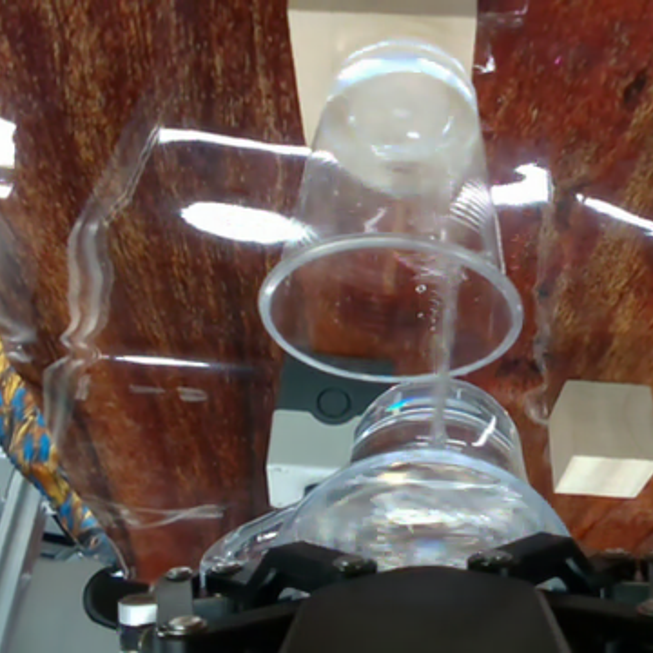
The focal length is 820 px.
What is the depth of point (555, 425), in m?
0.590
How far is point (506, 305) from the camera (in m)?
0.217
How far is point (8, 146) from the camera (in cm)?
39.2
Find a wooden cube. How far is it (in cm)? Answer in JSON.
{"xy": [604, 428], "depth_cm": 55.4}
